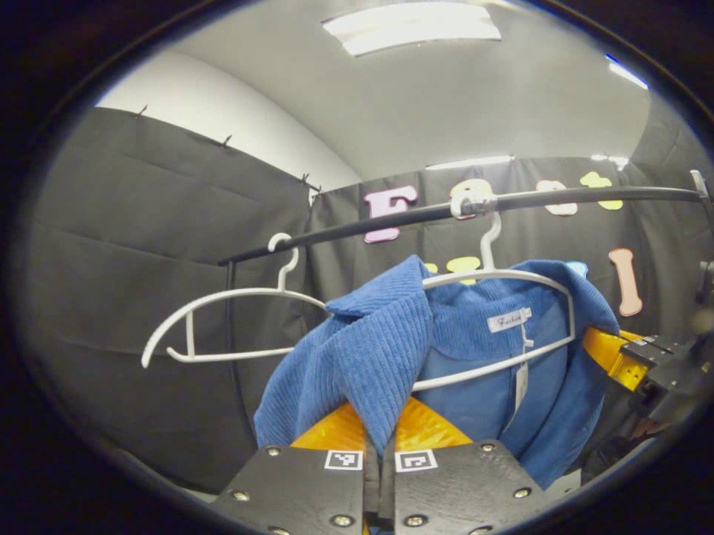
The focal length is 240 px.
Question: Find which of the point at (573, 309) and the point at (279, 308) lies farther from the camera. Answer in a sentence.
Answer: That's the point at (279, 308).

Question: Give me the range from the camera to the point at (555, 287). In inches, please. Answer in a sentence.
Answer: It's roughly 7.4 inches from the lens.

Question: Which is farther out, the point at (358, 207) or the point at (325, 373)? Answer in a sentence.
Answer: The point at (358, 207) sits farther back.

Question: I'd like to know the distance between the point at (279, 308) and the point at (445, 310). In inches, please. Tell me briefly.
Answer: About 40.5 inches, straight-line.

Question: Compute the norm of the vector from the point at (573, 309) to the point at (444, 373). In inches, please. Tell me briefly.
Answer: Roughly 6.6 inches.

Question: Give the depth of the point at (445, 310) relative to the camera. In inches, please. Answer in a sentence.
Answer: The point at (445, 310) sits about 7.9 inches away.

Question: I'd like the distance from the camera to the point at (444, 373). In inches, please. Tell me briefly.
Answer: Somewhere near 7.0 inches.

